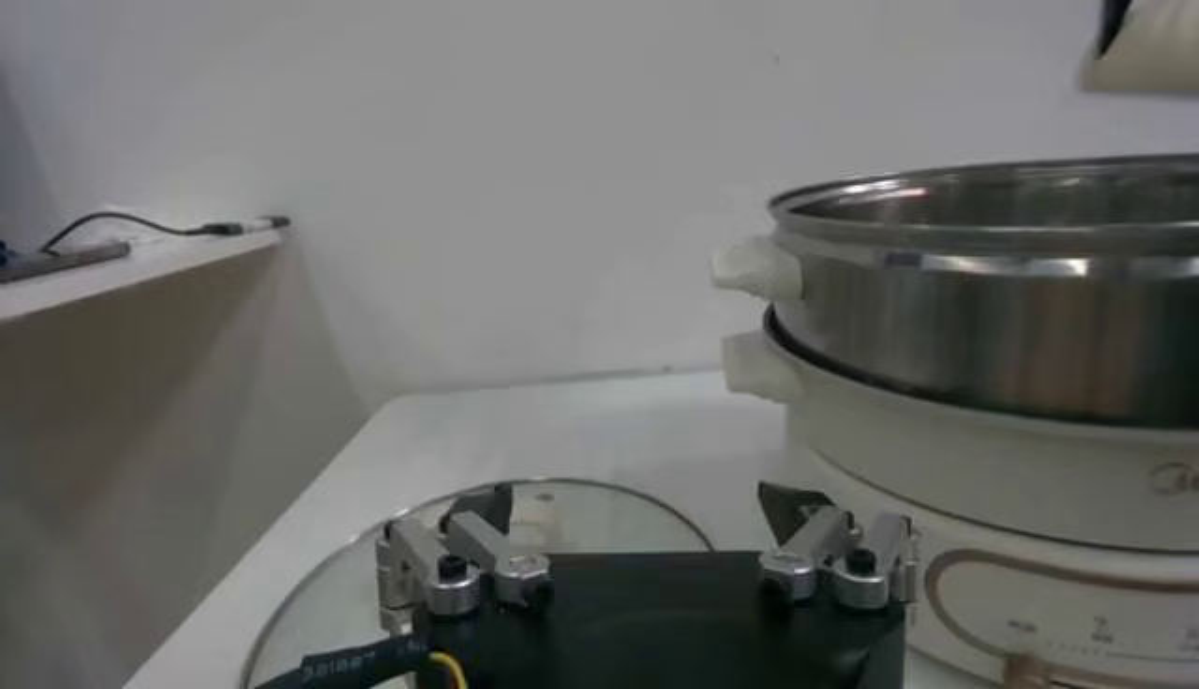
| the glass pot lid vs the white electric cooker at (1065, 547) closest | white electric cooker |
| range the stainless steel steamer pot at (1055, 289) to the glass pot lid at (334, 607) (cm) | 42.2 |
